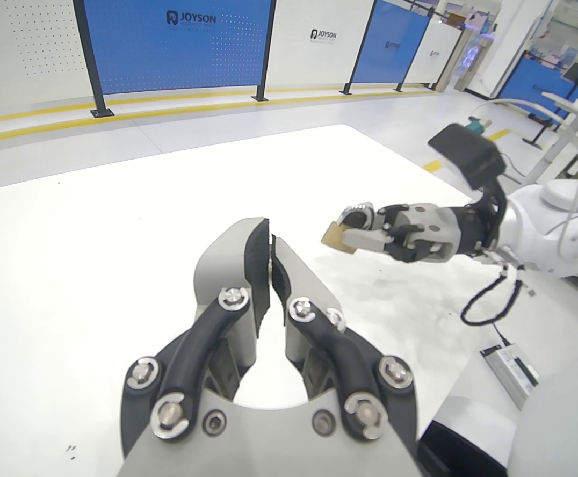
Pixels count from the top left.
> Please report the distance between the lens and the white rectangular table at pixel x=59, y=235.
31.6 cm
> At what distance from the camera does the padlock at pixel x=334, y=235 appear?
32.8 cm
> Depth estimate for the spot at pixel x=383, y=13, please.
294.7 cm
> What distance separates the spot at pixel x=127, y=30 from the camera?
154.2 cm
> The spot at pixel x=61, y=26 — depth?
130.1 cm
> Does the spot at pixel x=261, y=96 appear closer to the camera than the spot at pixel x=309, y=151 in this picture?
no
